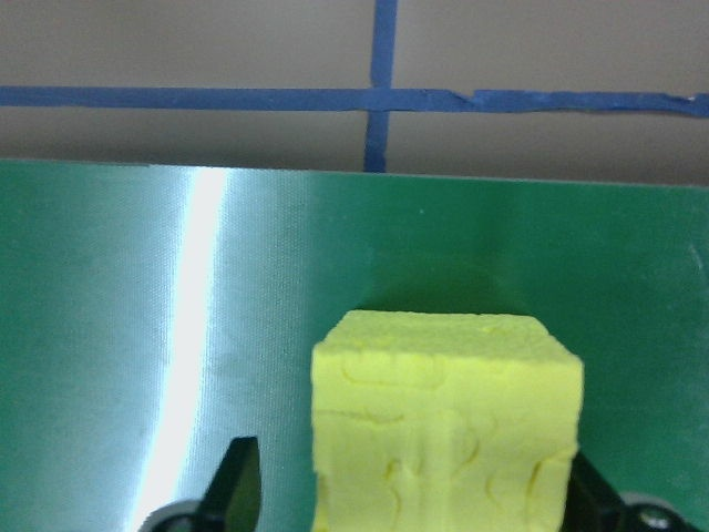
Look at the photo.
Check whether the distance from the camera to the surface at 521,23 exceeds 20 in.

no

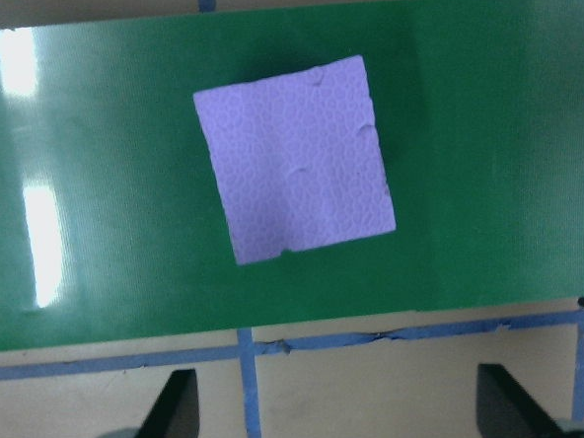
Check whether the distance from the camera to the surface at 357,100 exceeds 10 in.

no

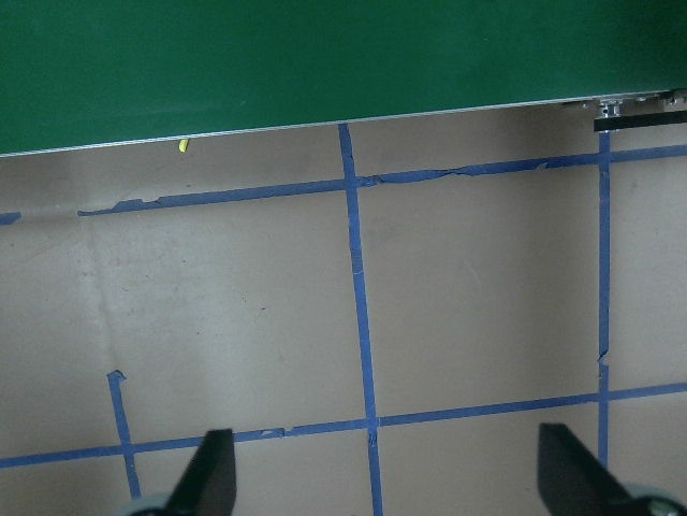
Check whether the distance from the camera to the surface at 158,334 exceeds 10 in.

yes

